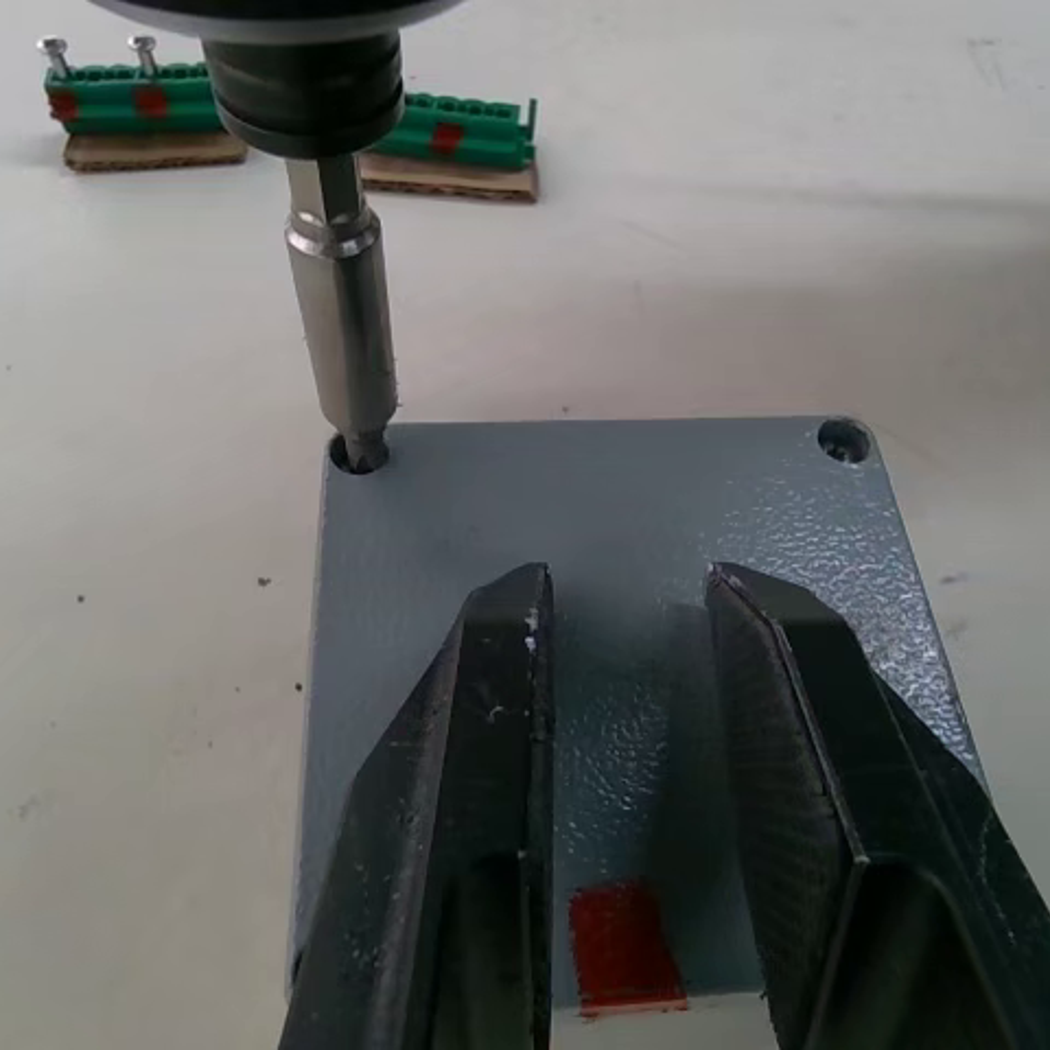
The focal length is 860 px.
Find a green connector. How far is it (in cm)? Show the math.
Location: (442, 130)
Endpoints: (453, 160), (456, 99)
Size in the image = sqrt((456 - 453)^2 + (160 - 99)^2) = 61 px
Actual size: about 1.6 cm
Depth = focal length * actual size / size in the image = 860 * 1.6 / 61 = 22.6 cm
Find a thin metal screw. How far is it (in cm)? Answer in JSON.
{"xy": [49, 44], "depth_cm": 19.8}
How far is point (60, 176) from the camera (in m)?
0.21
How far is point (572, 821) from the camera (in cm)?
8.9
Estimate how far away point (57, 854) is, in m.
0.13
